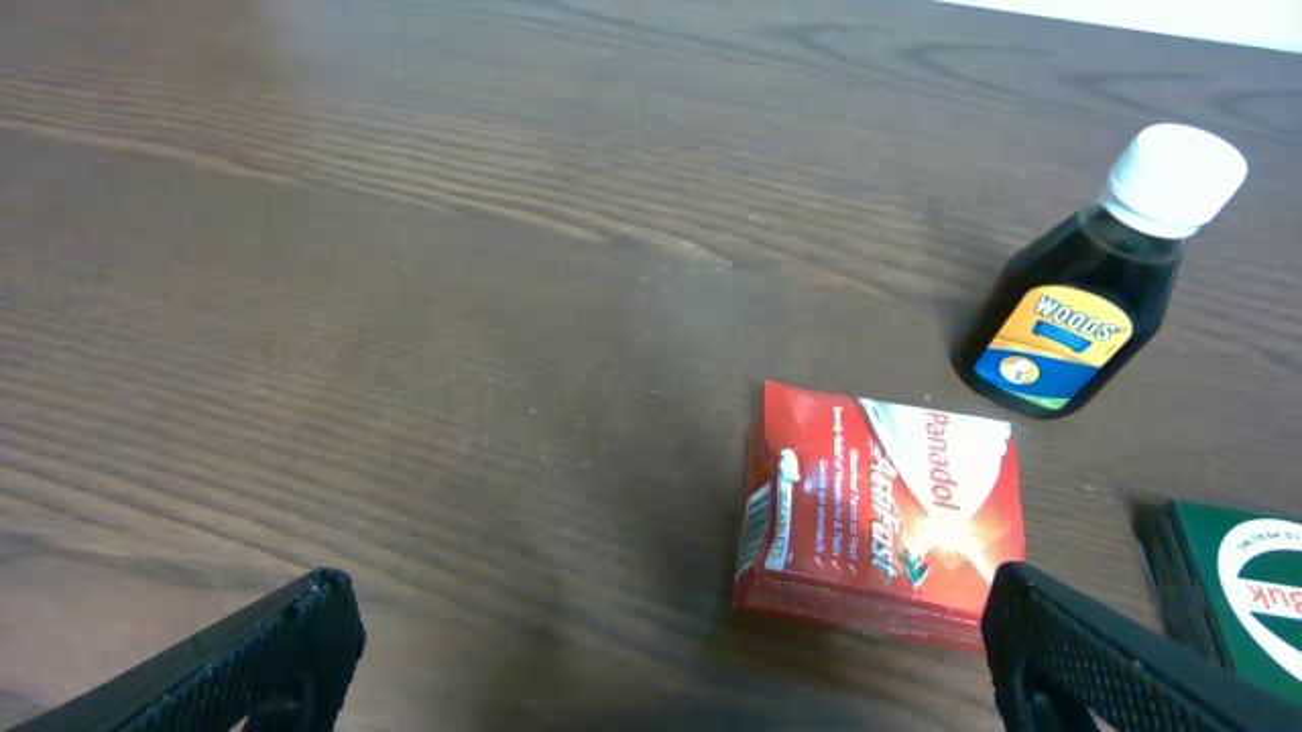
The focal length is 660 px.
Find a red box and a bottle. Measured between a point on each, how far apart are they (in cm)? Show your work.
Red box: pixel (883, 529), depth ~ 19.4 cm
Bottle: pixel (1069, 318), depth ~ 22.3 cm
Gap in the image plane ~ 9.8 cm
Depth gap = 22.3 - 19.4 = 2.9 cm
Straight-line distance = sqrt(gap in the image plane**2 + depth gap**2) = sqrt(9.8**2 + 2.9**2) = 10.2 cm
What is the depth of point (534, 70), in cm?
41.1
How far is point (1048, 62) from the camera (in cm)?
45.2
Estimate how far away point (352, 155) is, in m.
0.349
